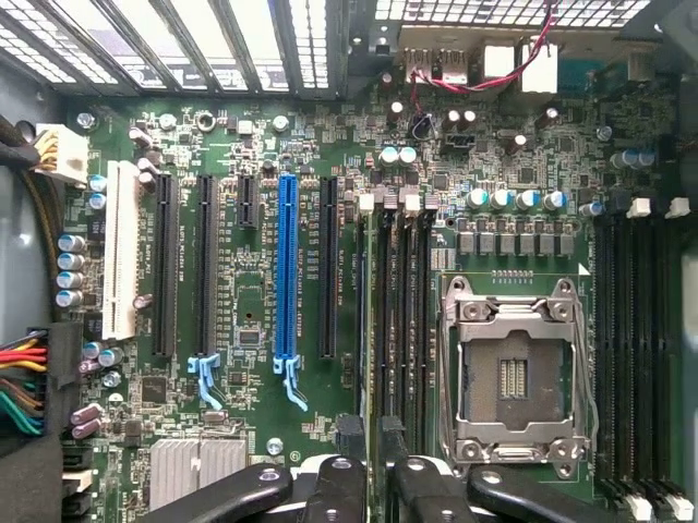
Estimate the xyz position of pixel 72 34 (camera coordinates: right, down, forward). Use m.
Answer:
(-0.110, -0.093, 0.169)

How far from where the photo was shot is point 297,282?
0.223 metres

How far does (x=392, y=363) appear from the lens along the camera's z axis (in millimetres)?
221

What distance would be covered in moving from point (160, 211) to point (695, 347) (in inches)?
11.17

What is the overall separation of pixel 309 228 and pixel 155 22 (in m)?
0.110

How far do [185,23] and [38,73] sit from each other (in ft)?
0.304

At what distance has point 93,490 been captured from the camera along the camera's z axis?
216 mm

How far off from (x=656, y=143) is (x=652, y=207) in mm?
46

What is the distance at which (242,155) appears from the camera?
0.736 feet

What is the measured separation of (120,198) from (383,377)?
0.158m

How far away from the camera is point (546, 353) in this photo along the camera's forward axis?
0.728 ft

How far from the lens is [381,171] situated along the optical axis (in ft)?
0.742

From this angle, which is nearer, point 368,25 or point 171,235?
point 368,25

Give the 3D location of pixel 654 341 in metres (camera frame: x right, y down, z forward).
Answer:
(0.161, 0.040, 0.223)

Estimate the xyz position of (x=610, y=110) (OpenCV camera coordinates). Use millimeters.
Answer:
(143, -85, 231)

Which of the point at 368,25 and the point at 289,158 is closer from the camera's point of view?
the point at 368,25

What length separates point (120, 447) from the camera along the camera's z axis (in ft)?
0.713

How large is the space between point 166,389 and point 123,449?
0.037m

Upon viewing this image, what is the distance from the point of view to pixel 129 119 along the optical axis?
22.3 cm

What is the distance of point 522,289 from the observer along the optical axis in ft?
0.740
